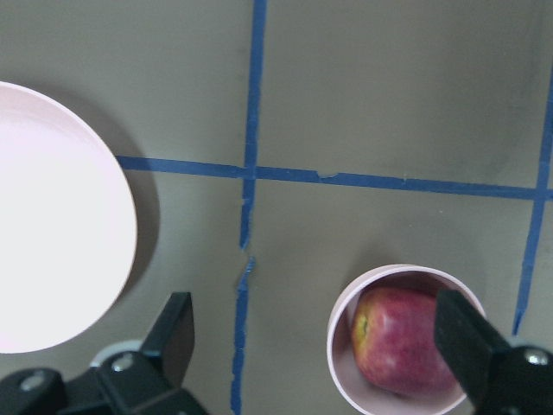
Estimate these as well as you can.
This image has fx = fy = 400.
The distance between the lens and the plate at [67, 213] is 12 in.
Before approaching the plate at [67, 213], the arm must first move 7 in left and 0 in up.
Distance from the claw tips to the bowl at [365, 397] is estimated at 7 in.
To be aimed dead at the apple, I should move in my camera view down.
The apple lies to the gripper's right.
